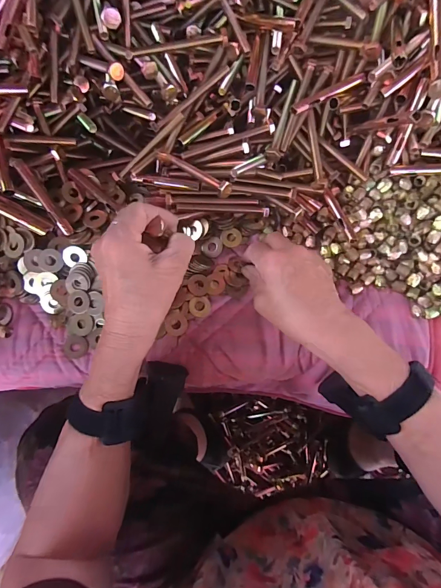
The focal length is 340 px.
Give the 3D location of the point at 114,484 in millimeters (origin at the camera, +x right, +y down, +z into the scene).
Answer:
(-92, 165, 290)

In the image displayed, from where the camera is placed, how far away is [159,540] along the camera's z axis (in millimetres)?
348

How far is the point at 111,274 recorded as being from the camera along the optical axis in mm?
270

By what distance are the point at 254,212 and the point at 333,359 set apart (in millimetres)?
199

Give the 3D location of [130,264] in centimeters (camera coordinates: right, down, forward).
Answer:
(-7.2, -2.3, 26.9)

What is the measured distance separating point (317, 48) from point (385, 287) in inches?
10.89

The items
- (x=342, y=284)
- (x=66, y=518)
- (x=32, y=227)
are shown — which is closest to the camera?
(x=66, y=518)

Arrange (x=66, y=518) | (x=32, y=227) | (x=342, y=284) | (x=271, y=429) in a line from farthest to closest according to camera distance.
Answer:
(x=271, y=429) → (x=342, y=284) → (x=32, y=227) → (x=66, y=518)

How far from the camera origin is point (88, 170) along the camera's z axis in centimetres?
38.6

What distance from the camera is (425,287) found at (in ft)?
1.23

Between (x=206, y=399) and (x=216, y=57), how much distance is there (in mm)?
665

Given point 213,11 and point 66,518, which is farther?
point 213,11

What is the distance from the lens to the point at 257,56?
0.37 metres

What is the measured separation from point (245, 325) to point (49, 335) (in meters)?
0.21

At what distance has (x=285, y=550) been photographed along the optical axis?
336mm

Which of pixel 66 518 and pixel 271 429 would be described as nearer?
pixel 66 518

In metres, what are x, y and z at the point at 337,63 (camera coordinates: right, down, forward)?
(0.128, -0.252, 0.374)

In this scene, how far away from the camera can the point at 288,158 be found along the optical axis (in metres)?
0.41

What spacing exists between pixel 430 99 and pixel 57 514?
0.51 meters

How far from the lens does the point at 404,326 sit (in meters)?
0.36

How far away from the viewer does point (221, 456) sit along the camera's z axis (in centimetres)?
69.4

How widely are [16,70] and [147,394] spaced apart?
1.176ft
